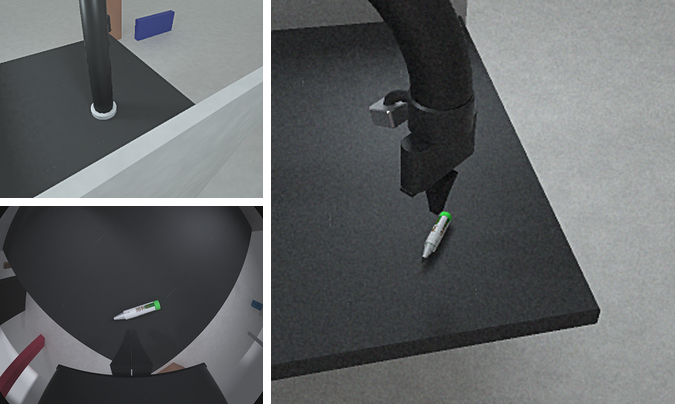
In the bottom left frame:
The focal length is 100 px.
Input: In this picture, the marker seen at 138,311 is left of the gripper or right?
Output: That's right.
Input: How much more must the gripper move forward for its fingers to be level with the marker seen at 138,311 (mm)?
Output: Around 47 mm to go.
